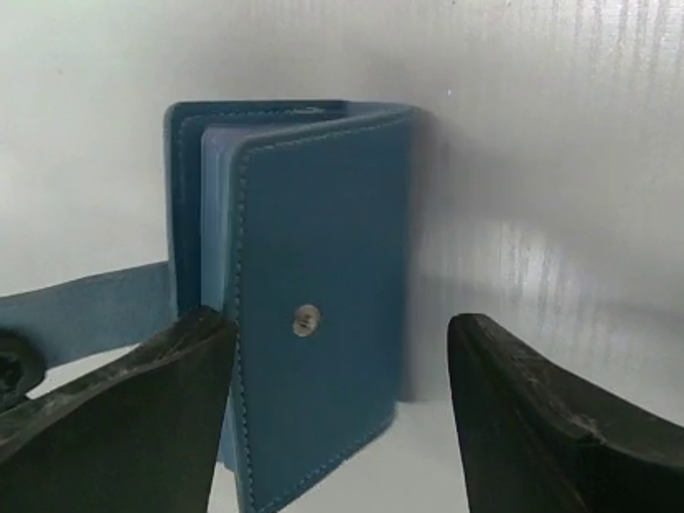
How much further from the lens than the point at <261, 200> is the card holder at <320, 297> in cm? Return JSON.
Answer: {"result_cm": 2.5}
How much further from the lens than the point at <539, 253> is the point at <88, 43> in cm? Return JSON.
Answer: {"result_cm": 11.2}
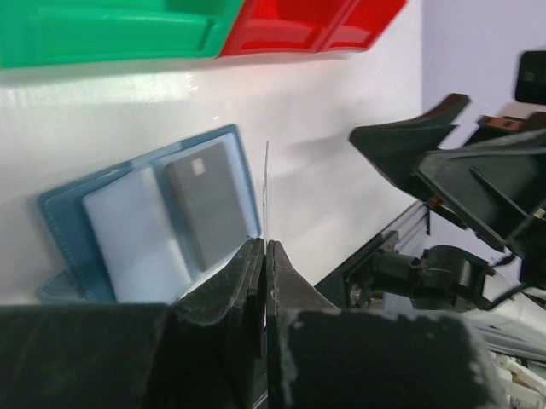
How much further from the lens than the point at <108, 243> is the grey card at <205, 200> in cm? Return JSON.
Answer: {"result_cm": 5.5}
